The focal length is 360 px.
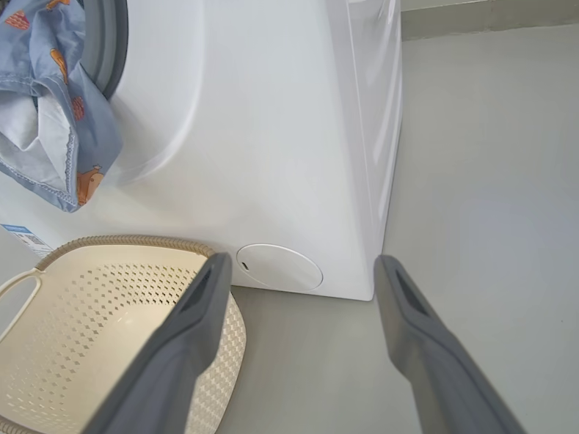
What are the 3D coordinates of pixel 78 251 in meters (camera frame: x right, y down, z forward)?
(-0.262, 0.043, 0.447)

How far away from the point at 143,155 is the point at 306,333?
26.0cm

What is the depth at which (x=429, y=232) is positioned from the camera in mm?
457

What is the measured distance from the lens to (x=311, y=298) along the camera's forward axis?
444mm

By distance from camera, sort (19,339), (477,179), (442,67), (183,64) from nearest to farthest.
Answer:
(183,64) < (19,339) < (477,179) < (442,67)

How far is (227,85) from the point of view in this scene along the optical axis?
23.1cm

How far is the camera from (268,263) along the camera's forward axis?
0.400 m

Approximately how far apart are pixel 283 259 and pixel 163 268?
158 millimetres

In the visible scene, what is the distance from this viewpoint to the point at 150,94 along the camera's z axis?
0.275 meters

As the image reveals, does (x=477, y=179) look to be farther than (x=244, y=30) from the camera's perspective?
Yes

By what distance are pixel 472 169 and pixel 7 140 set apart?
0.534 metres

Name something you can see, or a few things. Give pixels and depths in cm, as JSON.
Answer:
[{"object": "wall skirting", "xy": [555, 1], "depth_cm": 63.9}, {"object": "round cover", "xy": [280, 266], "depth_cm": 39.8}]

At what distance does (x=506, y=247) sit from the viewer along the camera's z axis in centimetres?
41.6

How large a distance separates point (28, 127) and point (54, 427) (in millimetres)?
313

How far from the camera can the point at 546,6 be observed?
0.649 metres

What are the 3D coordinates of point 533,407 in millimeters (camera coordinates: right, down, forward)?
(212, 166, 309)

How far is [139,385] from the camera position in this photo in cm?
6.2

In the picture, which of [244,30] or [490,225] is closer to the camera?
[244,30]
